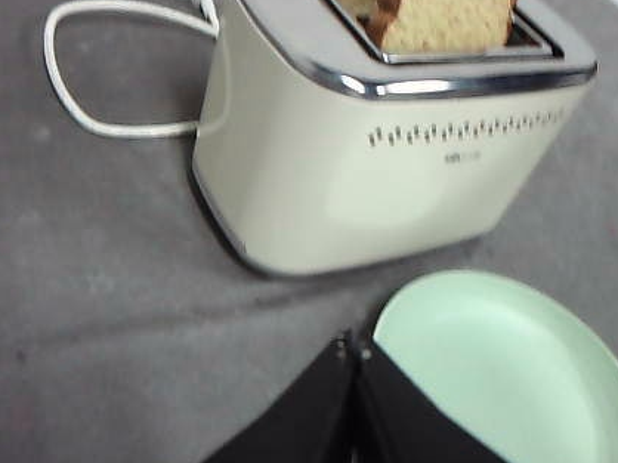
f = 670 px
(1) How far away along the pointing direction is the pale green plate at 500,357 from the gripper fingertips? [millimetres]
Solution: about 303 mm
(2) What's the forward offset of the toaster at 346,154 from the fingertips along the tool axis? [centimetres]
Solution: about 26 cm
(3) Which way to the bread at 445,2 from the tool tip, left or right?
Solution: right
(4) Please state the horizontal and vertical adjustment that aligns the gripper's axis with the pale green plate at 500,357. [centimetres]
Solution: right 11 cm / down 19 cm
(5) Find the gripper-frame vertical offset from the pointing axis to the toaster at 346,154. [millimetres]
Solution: down 29 mm
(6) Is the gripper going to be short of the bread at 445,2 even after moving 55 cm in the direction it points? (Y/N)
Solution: N
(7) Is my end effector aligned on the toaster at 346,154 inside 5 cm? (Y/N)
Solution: Y
